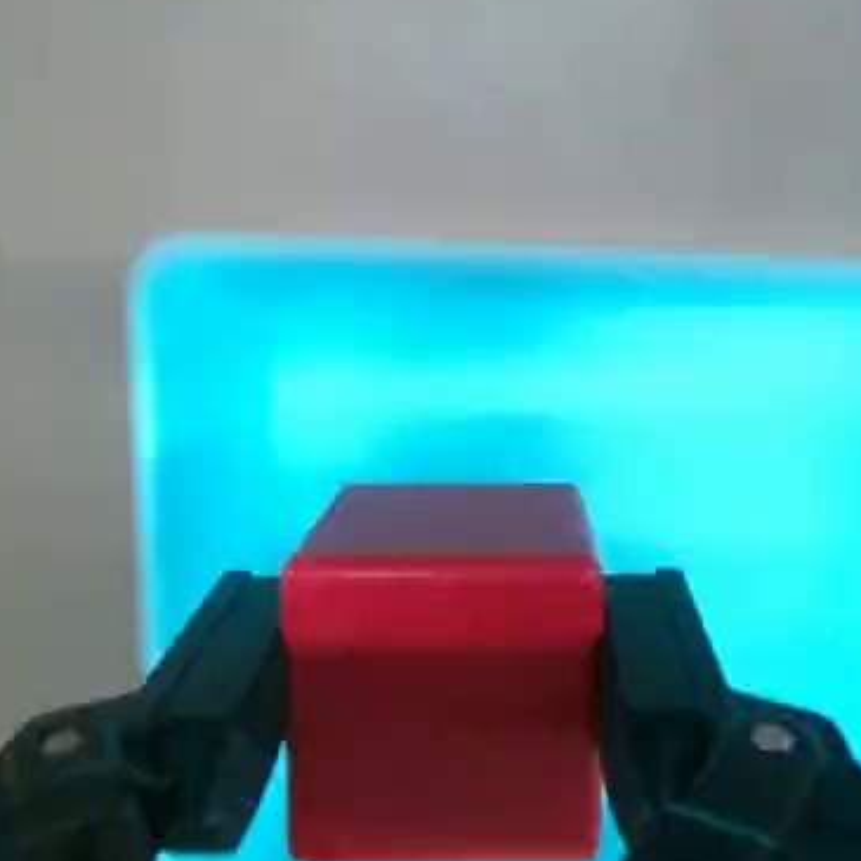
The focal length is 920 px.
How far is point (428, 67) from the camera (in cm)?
31.4
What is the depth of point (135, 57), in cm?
31.0
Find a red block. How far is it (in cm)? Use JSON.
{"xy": [442, 661], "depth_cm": 12.4}
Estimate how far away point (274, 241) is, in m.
0.323
